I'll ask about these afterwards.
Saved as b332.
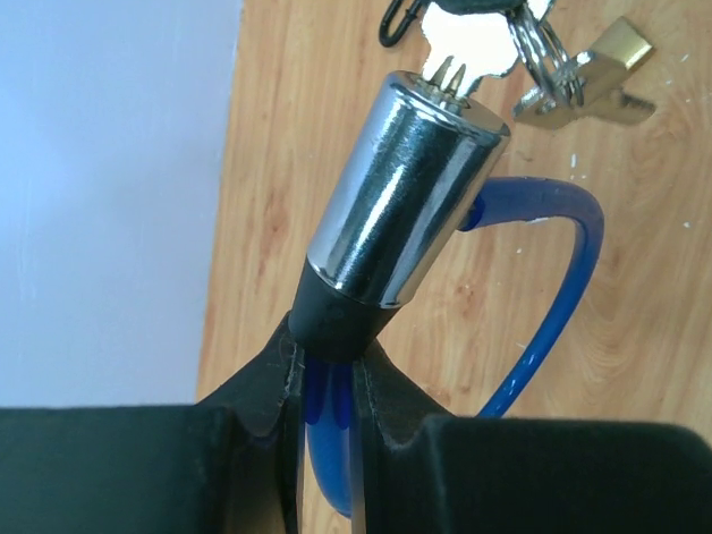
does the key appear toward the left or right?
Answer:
Right
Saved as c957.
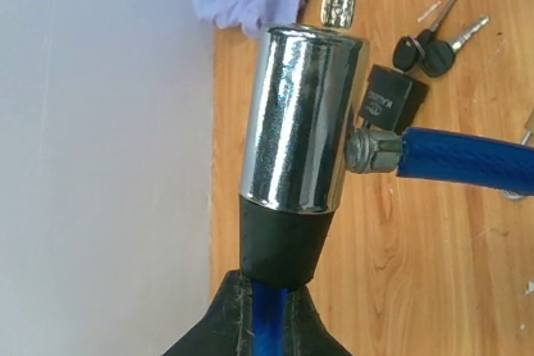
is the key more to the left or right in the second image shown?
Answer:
Right
